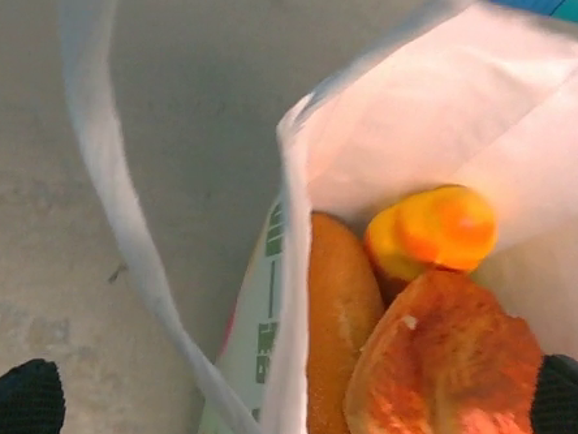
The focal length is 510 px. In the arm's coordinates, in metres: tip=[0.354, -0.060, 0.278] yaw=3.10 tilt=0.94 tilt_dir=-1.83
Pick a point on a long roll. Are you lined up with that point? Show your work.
Long roll: at (339, 327)
Spot straight below the gripper: (181, 428)
Gap right in the image: about 0.056 m
Gap up in the image: about 0.038 m
Image right, in the arm's axes = (cos(yaw), sin(yaw)) = (cos(3.10), sin(3.10)) = (-0.999, 0.042)
Image up, in the arm's axes = (-sin(yaw), cos(yaw)) = (-0.042, -0.999)
Move = gap right * image right + gap up * image up = 0.056 * (-0.999, 0.042) + 0.038 * (-0.042, -0.999) = (-0.058, -0.036) m
Target = tip + move = (0.354, -0.060) + (-0.058, -0.036) = (0.296, -0.096) m
Distance to move = sqrt((-0.058)^2 + (-0.036)^2) = 0.068 m
Lined up (within 0.02 m)? 0.068 >= 0.02, so no
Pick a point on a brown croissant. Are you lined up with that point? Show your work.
Brown croissant: at (453, 411)
Spot straight below the gripper: (181, 428)
Gap right in the image: about 0.077 m
Gap up in the image: about 0.000 m
Image right, in the arm's axes = (cos(yaw), sin(yaw)) = (cos(3.10), sin(3.10)) = (-0.999, 0.042)
Image up, in the arm's axes = (-sin(yaw), cos(yaw)) = (-0.042, -0.999)
Move = gap right * image right + gap up * image up = 0.077 * (-0.999, 0.042) + 0.000 * (-0.042, -0.999) = (-0.077, 0.003) m
Target = tip + move = (0.354, -0.060) + (-0.077, 0.003) = (0.277, -0.057) m
Distance to move = sqrt((-0.077)^2 + 0.003^2) = 0.077 m
Lined up (within 0.02 m)? 0.077 >= 0.02, so no
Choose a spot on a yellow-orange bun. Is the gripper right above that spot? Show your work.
Yellow-orange bun: at (445, 230)
Spot straight below the gripper: (181, 428)
Gap right in the image: about 0.107 m
Gap up in the image: about 0.085 m
Image right, in the arm's axes = (cos(yaw), sin(yaw)) = (cos(3.10), sin(3.10)) = (-0.999, 0.042)
Image up, in the arm's axes = (-sin(yaw), cos(yaw)) = (-0.042, -0.999)
Move = gap right * image right + gap up * image up = 0.107 * (-0.999, 0.042) + 0.085 * (-0.042, -0.999) = (-0.110, -0.080) m
Target = tip + move = (0.354, -0.060) + (-0.110, -0.080) = (0.244, -0.140) m
Distance to move = sqrt((-0.110)^2 + (-0.080)^2) = 0.136 m
Lined up (within 0.02 m)? 0.136 >= 0.02, so no
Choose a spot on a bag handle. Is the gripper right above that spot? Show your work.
Bag handle: at (98, 130)
Spot straight below the gripper: (181, 428)
Gap right in the image: about -0.081 m
Gap up in the image: about 0.205 m
Image right, in the arm's axes = (cos(yaw), sin(yaw)) = (cos(3.10), sin(3.10)) = (-0.999, 0.042)
Image up, in the arm's axes = (-sin(yaw), cos(yaw)) = (-0.042, -0.999)
Move = gap right * image right + gap up * image up = -0.081 * (-0.999, 0.042) + 0.205 * (-0.042, -0.999) = (0.072, -0.208) m
Target = tip + move = (0.354, -0.060) + (0.072, -0.208) = (0.426, -0.268) m
Distance to move = sqrt(0.072^2 + (-0.208)^2) = 0.220 m
Lined up (within 0.02 m)? 0.220 >= 0.02, so no
